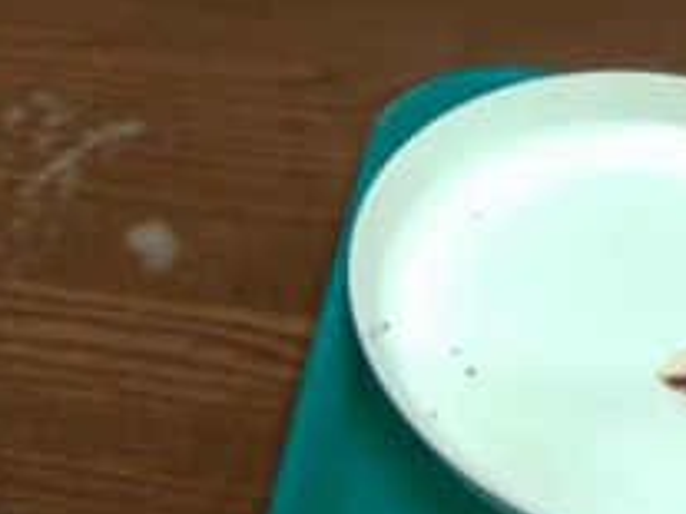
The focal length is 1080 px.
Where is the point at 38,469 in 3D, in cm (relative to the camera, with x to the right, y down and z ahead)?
(-7.1, 5.0, 27.9)

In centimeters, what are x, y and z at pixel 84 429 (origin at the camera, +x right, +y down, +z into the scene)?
(-6.2, 4.2, 28.8)

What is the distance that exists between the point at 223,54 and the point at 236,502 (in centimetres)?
18.9

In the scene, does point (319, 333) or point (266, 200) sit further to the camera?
point (266, 200)

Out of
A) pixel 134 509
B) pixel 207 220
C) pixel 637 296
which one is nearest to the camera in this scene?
pixel 134 509

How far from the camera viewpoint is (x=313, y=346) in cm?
28.5

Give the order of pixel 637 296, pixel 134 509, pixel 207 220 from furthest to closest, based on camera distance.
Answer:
pixel 207 220
pixel 637 296
pixel 134 509

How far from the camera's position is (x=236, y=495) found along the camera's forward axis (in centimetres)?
27.2

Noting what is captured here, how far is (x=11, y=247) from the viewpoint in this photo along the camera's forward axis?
33.5cm

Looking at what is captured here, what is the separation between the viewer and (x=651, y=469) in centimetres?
26.7

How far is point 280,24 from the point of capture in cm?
41.9

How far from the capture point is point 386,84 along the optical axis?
1.283 feet

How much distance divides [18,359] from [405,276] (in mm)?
104

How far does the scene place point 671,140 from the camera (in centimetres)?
34.7

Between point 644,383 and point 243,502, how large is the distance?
10.8cm

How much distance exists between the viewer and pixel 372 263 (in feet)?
0.995

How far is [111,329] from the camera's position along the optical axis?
31.1cm

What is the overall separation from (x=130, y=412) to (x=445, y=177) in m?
0.113

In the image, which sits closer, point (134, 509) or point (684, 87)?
point (134, 509)

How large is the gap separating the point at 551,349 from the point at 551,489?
4.6 cm

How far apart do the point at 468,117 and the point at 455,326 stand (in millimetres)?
74

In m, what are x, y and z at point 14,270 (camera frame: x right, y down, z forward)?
(-0.090, 0.003, 0.328)
